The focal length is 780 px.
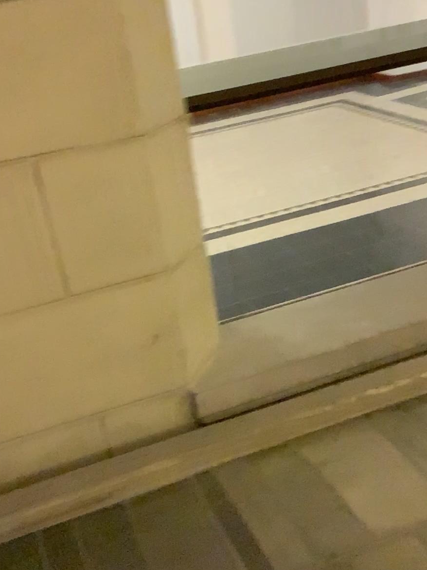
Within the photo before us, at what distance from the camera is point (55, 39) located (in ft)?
6.45

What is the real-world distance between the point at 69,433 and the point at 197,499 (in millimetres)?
478

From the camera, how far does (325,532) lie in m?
1.94

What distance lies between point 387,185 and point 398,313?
6.08 ft

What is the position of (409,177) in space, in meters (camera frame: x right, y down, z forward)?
(1.13, -0.61, 4.46)

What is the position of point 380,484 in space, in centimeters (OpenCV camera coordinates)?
(45, 54, 208)

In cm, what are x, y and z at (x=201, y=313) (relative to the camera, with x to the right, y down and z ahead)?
(-4, 9, 243)

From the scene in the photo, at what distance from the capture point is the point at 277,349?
2561 mm

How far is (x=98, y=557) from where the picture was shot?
1.97 metres

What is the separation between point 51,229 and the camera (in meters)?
2.13

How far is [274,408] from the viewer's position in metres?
2.40

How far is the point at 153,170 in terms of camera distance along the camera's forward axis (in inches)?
85.2

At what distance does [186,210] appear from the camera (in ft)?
7.42

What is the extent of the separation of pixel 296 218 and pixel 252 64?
129 cm

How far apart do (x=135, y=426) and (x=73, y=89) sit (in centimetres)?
103

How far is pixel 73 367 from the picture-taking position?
2.30 metres
